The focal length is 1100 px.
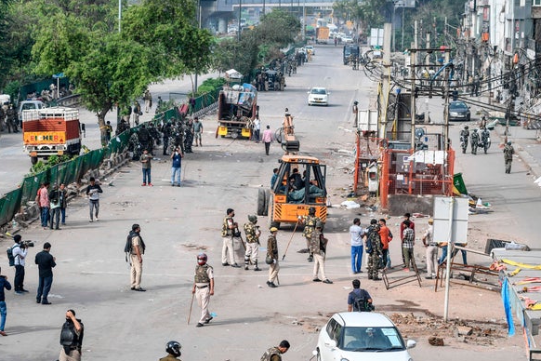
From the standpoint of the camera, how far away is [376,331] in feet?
55.6

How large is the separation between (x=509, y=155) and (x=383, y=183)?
39.6 ft

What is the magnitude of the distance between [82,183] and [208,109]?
33398 mm

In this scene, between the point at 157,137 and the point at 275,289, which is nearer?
the point at 275,289

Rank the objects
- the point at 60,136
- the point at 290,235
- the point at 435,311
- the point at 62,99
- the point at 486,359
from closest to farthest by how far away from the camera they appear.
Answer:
the point at 486,359 → the point at 435,311 → the point at 290,235 → the point at 60,136 → the point at 62,99

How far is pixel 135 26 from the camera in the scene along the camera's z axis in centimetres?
5788

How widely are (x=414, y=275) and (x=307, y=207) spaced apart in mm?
5947

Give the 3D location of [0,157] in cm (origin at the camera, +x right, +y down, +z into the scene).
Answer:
(-1168, -99, 4753)

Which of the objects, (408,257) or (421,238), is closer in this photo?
(408,257)

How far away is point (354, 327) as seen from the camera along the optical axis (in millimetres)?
16980

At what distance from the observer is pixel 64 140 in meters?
44.8

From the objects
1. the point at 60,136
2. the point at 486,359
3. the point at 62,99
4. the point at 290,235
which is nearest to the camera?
the point at 486,359

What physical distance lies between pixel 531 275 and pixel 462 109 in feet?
178

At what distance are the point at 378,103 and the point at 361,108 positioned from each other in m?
30.6

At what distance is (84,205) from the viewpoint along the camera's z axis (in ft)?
116

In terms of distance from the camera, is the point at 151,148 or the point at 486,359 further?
the point at 151,148

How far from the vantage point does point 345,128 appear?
62888 mm

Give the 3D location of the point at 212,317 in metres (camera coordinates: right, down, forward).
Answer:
(-1.12, 2.65, 21.28)

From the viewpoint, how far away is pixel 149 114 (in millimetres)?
67907

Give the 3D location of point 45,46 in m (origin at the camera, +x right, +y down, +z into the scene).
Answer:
(-9.54, -5.69, 46.57)

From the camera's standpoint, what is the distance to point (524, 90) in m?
73.3

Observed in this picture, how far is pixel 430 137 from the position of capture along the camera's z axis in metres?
61.5

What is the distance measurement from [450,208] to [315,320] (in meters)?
3.43
